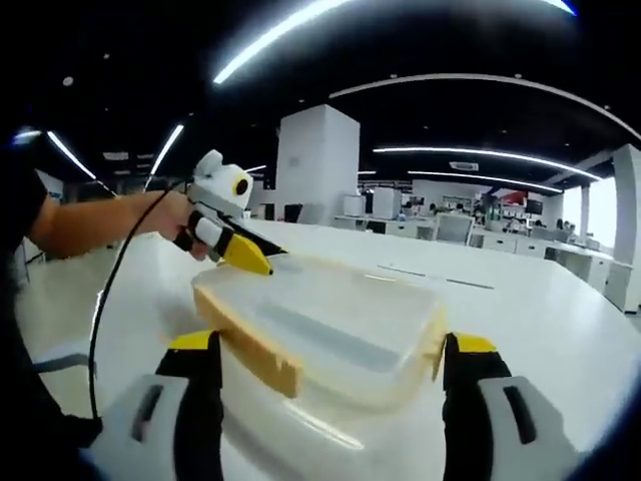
the depth at the spot at pixel (424, 78)? A rough figure will do. Answer in a sentence. -> The depth at the spot at pixel (424, 78) is 1.9 metres.
Estimate the distance from the camera to the spot at pixel (186, 269). A rough figure will do. Answer in a sentence. -> Looking through the camera, the spot at pixel (186, 269) is about 0.4 metres away.
Tell me the distance from the camera to the spot at pixel (415, 195). A rough figure will do. Answer in a sentence. -> Looking through the camera, the spot at pixel (415, 195) is about 5.1 metres away.
Which one is closer to the lens, the spot at pixel (476, 256) or the spot at pixel (337, 198), in this image? Answer in a sentence. -> Out of the spot at pixel (476, 256) and the spot at pixel (337, 198), closest to the camera is the spot at pixel (476, 256).
